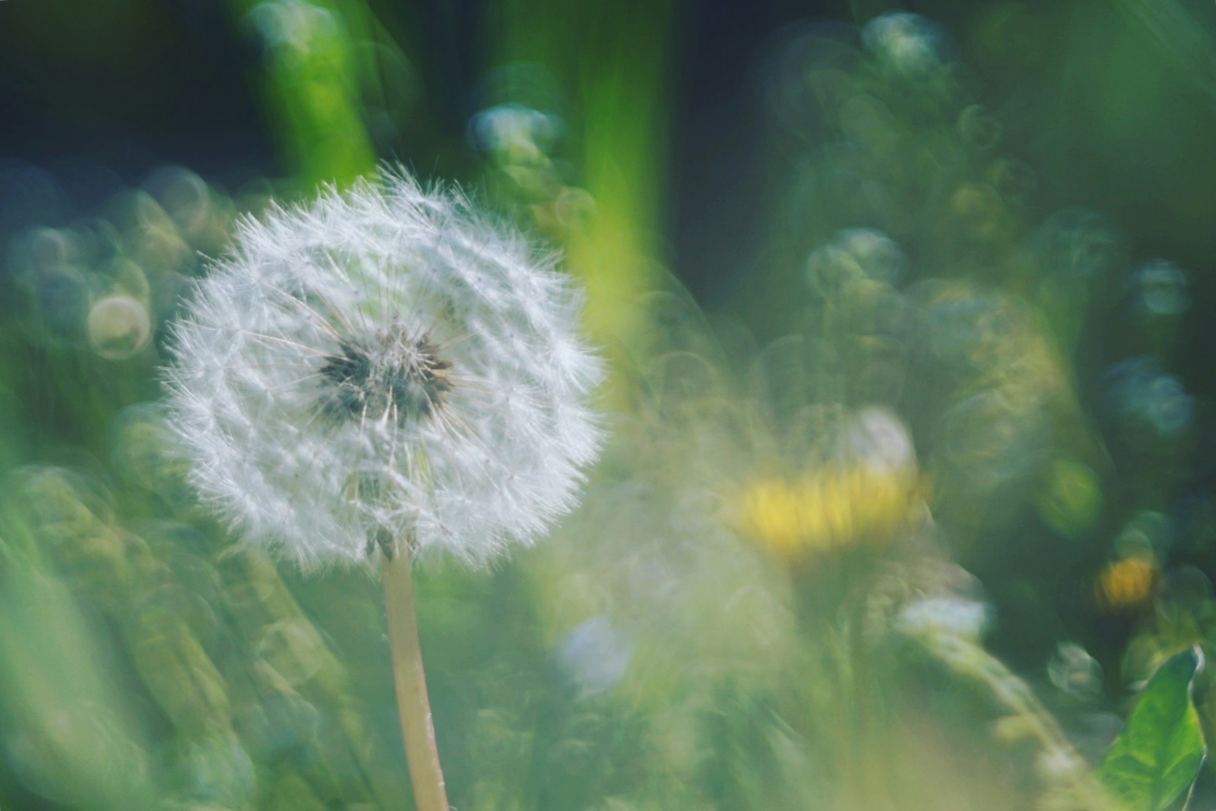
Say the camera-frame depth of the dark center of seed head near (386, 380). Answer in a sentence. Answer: The range from the camera to the dark center of seed head near (386, 380) is 9.8 cm.
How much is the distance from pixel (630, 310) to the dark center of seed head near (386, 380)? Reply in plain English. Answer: Straight-line distance, pixel (630, 310) to the dark center of seed head near (386, 380): 4.1 cm.
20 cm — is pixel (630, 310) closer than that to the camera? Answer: Yes
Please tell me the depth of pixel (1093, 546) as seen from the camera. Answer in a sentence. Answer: Seen from the camera, pixel (1093, 546) lies at a depth of 13.2 cm.
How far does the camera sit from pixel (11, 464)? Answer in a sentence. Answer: Pixel (11, 464) sits 11.9 cm from the camera.
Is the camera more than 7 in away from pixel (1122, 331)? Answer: No
